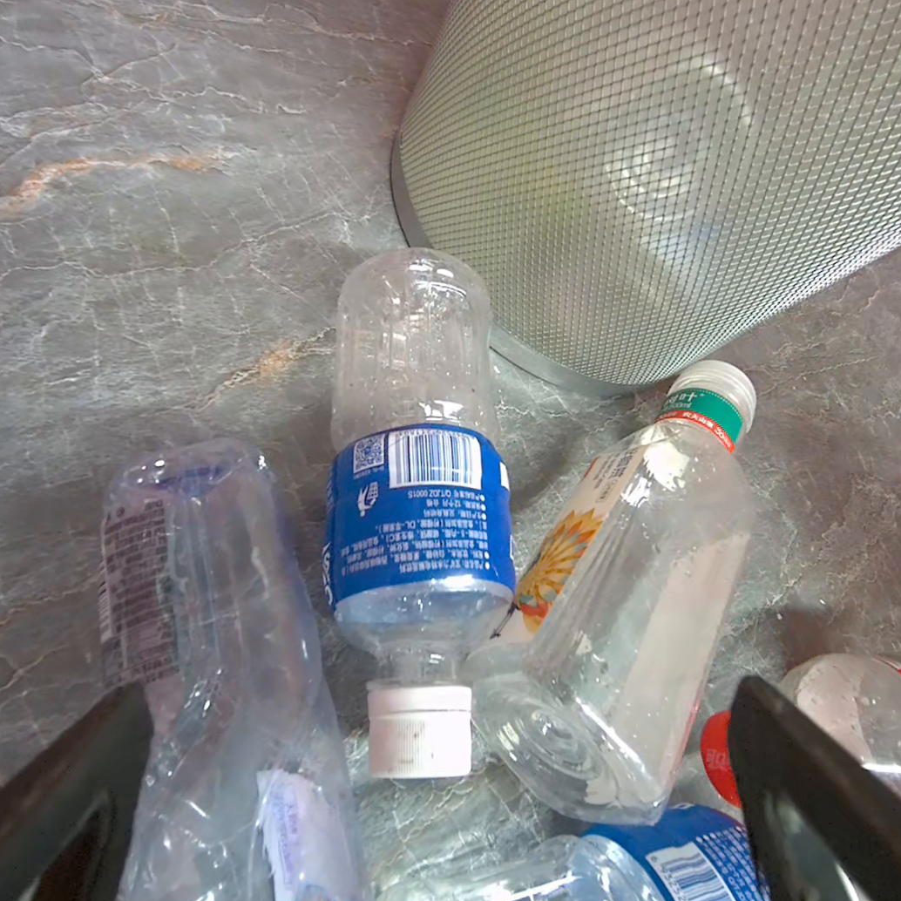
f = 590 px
Prompt: Compared to the crushed bottle at pixel <216, 583>, does the blue-label bottle at pixel <419, 529> lie to the left or the right in this wrist-camera image?
Response: Right.

Prompt: Can you tell me whether moving the gripper 9 cm forward would leave its fingertips short of the crushed bottle at pixel <216, 583>?
Response: No.

